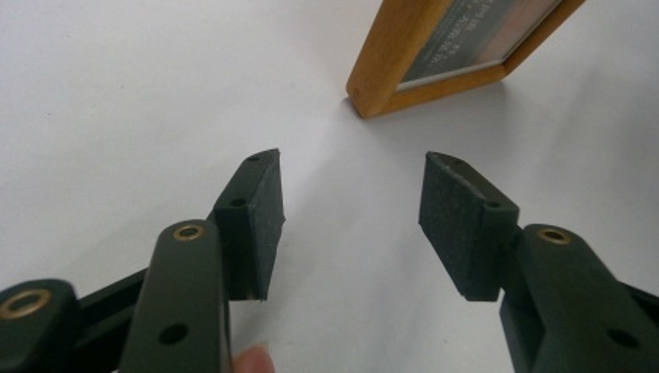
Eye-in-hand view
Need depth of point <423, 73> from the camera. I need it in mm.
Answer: 172
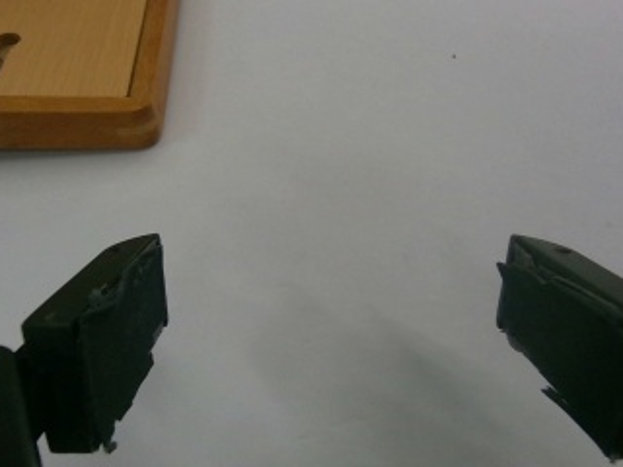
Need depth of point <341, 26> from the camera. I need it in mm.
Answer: 220
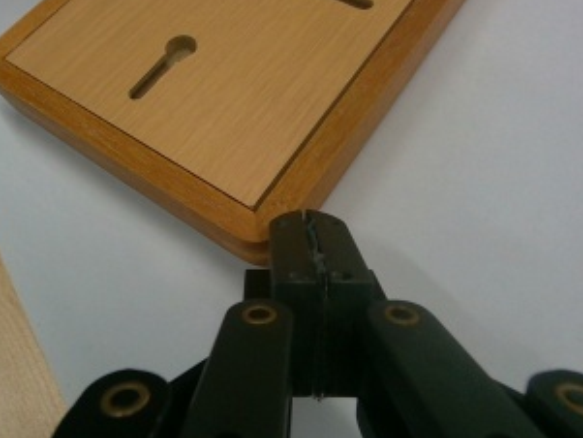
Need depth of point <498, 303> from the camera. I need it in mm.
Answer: 116
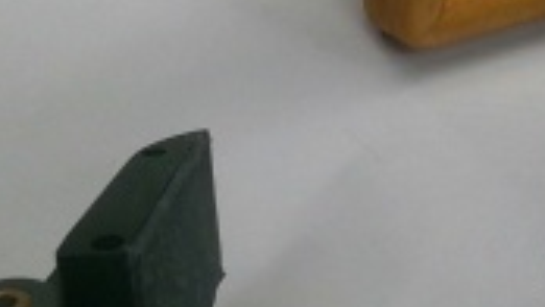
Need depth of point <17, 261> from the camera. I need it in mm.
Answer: 134
